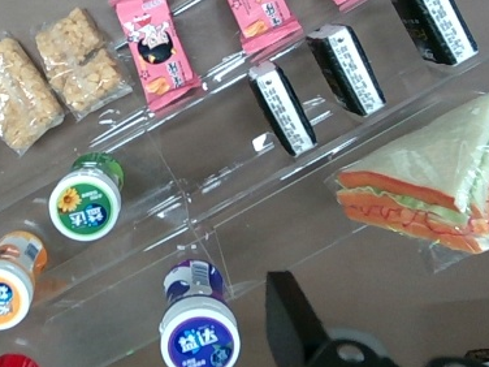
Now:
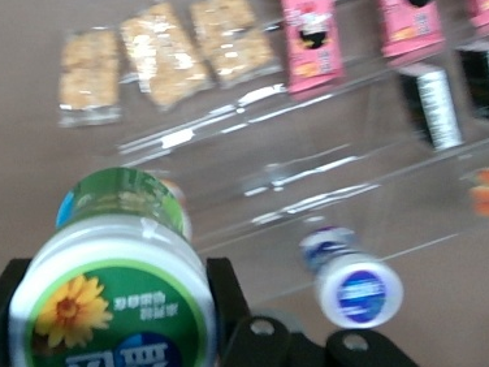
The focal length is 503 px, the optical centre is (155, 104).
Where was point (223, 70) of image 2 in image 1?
[73, 102]
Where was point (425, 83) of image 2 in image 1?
[267, 85]
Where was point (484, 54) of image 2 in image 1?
[326, 40]
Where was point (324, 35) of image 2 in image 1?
[169, 46]
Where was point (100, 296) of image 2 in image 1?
out of view
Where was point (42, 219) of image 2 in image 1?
out of view
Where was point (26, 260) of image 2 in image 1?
on the gripper
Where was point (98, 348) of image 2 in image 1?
out of view
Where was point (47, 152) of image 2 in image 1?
out of view
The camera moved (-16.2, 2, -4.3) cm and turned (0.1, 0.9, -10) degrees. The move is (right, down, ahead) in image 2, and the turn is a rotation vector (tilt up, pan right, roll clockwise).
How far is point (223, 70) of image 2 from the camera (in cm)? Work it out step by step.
In image 1: (73, 102)
Lens distortion: small
With the camera's turn undone = (73, 102) rotated by (-0.1, -0.9, 10) degrees = (66, 88)
Disparity in x = 66 - 223 = -157 px
Pixels from centre = 66 - 155 = -89 px
Depth = (focal length * move right - pixels from centre * move ahead) / disparity = (503 * (-16.2) - (-89) * (-4.3)) / (-157) = (-8148.6 - 382.7) / (-157) = -8531.3 / (-157) = 54.3 cm
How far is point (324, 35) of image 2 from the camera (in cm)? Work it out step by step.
In image 1: (169, 46)
Lens distortion: small
With the camera's turn undone = (169, 46) rotated by (-0.1, -0.9, 10) degrees = (171, 50)
Disparity in x = 171 - 324 = -153 px
Pixels from centre = 171 - 155 = 16 px
Depth = (focal length * move right - pixels from centre * move ahead) / disparity = (503 * (-16.2) - 16 * (-4.3)) / (-153) = (-8148.6 - (-68.8)) / (-153) = -8079.8 / (-153) = 52.8 cm
